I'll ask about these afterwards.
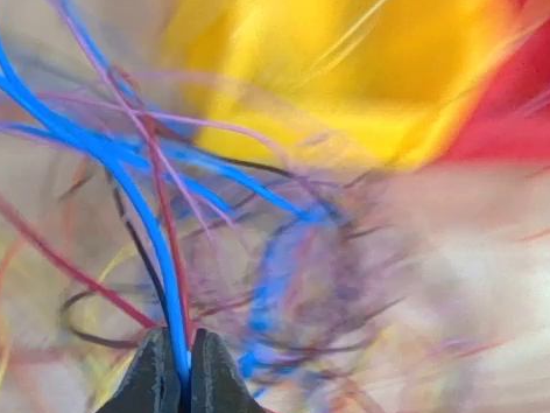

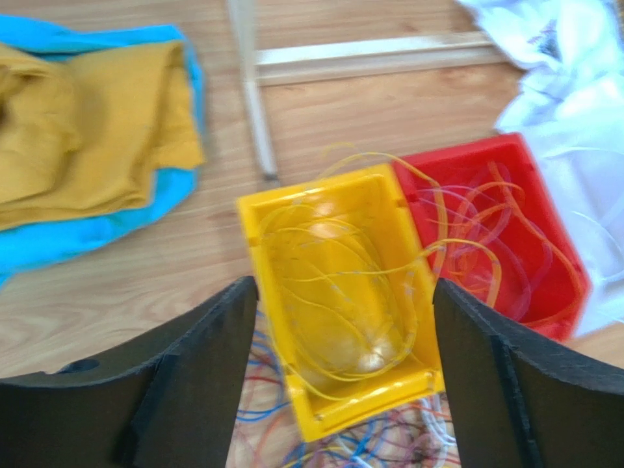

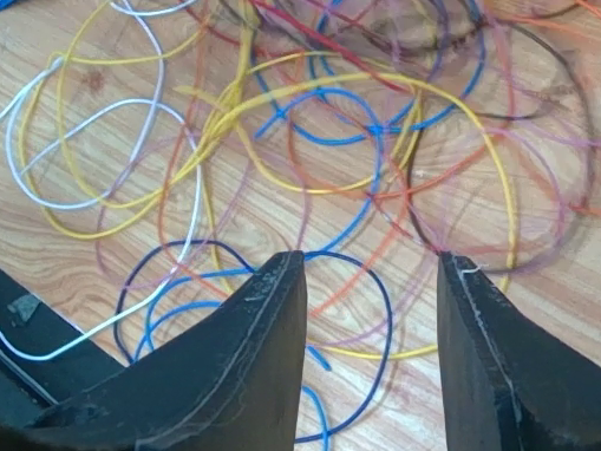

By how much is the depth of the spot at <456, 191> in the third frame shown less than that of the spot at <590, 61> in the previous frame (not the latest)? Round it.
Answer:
6cm
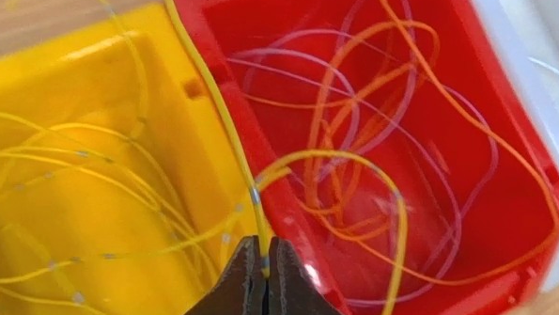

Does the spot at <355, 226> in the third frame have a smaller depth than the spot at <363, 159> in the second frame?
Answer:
Yes
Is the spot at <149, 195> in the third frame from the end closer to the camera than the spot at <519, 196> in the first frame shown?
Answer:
Yes
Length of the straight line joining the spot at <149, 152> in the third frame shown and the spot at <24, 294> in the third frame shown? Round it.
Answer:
10cm
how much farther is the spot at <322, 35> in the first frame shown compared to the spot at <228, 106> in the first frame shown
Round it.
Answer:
9cm
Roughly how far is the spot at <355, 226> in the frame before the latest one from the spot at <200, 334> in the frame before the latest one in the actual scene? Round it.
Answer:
24cm
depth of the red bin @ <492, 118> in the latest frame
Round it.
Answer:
26cm
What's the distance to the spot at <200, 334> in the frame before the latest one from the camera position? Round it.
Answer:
11cm
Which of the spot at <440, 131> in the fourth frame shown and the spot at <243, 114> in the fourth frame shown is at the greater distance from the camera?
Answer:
The spot at <440, 131> in the fourth frame shown
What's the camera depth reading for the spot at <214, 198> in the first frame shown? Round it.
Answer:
35cm
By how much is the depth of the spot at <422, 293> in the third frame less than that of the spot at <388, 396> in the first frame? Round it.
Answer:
6cm
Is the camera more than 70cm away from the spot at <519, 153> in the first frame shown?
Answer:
No
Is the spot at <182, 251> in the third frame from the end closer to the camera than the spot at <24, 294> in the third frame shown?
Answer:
Yes
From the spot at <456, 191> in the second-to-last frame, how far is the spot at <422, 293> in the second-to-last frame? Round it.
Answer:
5cm
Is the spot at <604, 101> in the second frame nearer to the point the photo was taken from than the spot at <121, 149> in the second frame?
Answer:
No
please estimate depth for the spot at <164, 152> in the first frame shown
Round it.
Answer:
34cm
